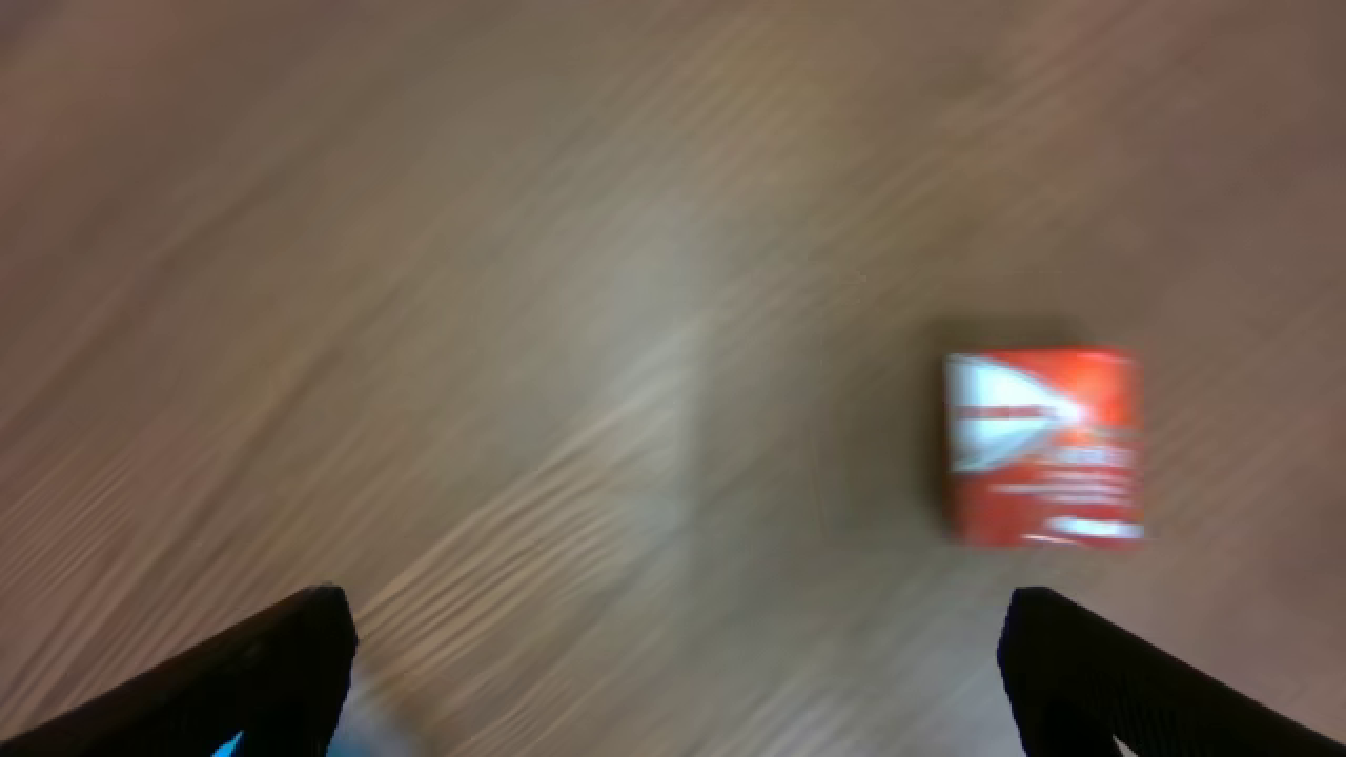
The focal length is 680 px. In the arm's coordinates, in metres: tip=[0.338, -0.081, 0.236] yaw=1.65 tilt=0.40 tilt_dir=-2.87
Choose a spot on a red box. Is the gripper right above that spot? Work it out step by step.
Red box: pixel (1039, 400)
Going straight down, the gripper lands at: (709, 428)
Gap right in the image ~ 0.146 m
Gap up in the image ~ 0.017 m
Image right, in the arm's axes = (cos(yaw), sin(yaw)) = (cos(1.65), sin(1.65)) = (-0.079, 0.997)
Image up, in the arm's axes = (-sin(yaw), cos(yaw)) = (-0.997, -0.079)
Move = gap right * image right + gap up * image up = 0.146 * (-0.079, 0.997) + 0.017 * (-0.997, -0.079) = (-0.028, 0.144) m
New position = tip + move = (0.338, -0.081) + (-0.028, 0.144) = (0.310, 0.063) m
Distance to move = sqrt((-0.028)**2 + 0.144**2) = 0.147 m
Lined up (within 0.02 m)? 0.147 >= 0.02, so no
